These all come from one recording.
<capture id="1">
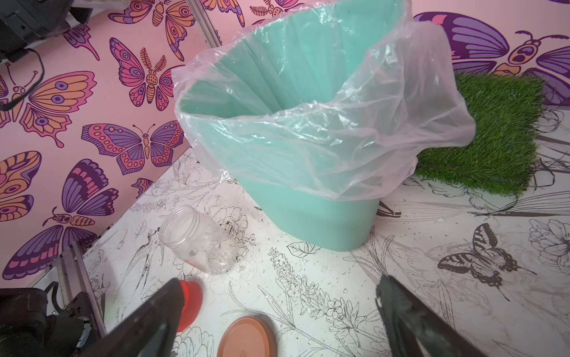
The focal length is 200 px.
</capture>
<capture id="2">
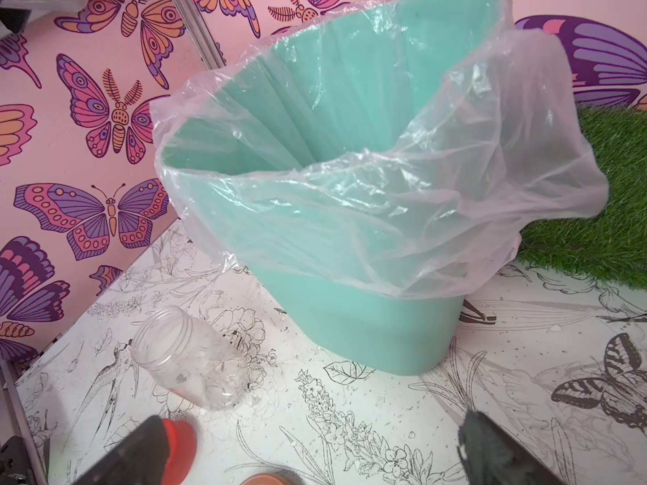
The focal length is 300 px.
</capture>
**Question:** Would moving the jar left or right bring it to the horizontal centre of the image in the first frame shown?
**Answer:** Right.

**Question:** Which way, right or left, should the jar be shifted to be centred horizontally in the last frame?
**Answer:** Right.

